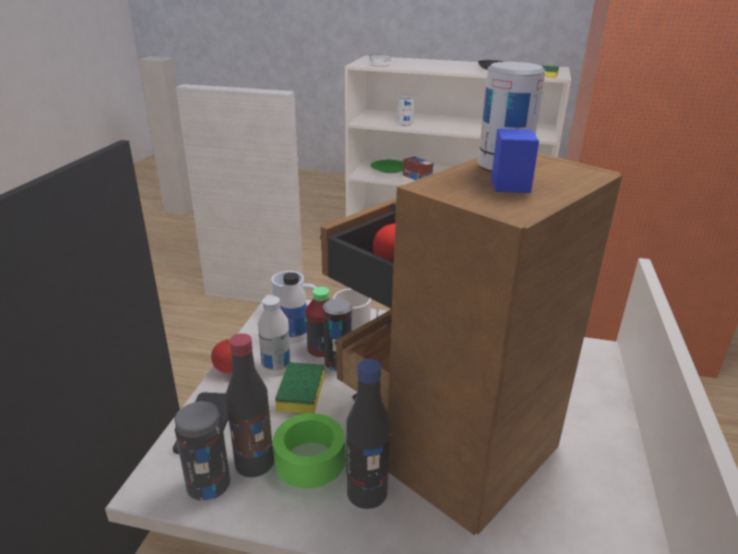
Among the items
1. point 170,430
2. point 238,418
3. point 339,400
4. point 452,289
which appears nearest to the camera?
point 452,289

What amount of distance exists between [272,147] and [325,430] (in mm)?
1483

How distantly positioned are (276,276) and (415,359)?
57.3cm

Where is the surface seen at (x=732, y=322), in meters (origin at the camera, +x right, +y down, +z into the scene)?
(1.258, 0.158, 2.008)

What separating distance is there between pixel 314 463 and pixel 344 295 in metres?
0.442

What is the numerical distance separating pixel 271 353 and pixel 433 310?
0.450 m

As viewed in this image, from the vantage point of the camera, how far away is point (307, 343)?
44.92 inches

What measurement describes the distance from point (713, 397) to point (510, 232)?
73.19 inches

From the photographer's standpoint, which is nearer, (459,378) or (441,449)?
(459,378)

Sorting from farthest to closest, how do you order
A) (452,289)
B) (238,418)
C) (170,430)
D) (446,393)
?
(170,430) > (238,418) > (446,393) > (452,289)

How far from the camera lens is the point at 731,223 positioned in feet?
6.085

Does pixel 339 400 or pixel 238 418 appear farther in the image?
pixel 339 400

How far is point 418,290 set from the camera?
0.701 meters

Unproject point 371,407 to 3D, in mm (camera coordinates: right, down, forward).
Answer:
(3, 169, 753)

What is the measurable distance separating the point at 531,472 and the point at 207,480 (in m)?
0.476

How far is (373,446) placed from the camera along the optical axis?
2.522ft

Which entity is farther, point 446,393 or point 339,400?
point 339,400

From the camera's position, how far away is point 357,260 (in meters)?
0.787

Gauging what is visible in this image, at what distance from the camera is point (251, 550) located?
31.15 inches

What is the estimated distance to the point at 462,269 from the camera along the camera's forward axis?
64.1cm

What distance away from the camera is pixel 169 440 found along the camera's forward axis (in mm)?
937

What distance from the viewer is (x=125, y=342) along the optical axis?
1325mm

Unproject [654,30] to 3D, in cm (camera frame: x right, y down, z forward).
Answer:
(81.3, -70.0, 165.4)
